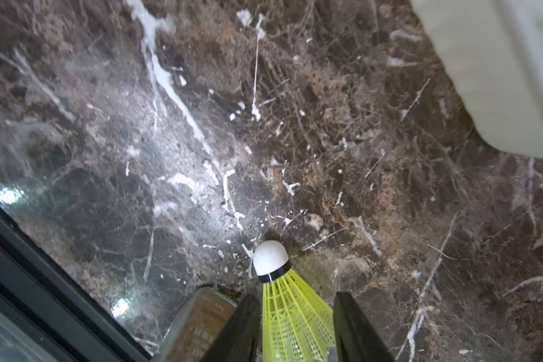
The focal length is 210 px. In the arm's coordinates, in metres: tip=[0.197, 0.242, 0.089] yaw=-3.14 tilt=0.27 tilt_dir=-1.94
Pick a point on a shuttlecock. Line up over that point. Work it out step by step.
Shuttlecock: pixel (299, 334)
Spot straight below the gripper: (288, 228)
Offset right in the picture: about 0.005 m
Offset up in the picture: about -0.049 m
Picture right, in the arm's axes = (cos(yaw), sin(yaw)) = (cos(-3.14), sin(-3.14)) = (-1.000, -0.002)
Picture up, in the arm's axes = (-sin(yaw), cos(yaw)) = (0.002, -1.000)
Move = offset right * picture right + offset up * picture up = 0.005 * (-1.000, -0.002) + (-0.049) * (0.002, -1.000) = (-0.005, 0.049) m
Target = tip + move = (0.197, 0.242) + (-0.005, 0.049) = (0.192, 0.291) m
Length of the move = sqrt((-0.005)^2 + 0.049^2) = 0.049 m
Lined up before the move (within 0.02 m)? 0.049 >= 0.02, so no
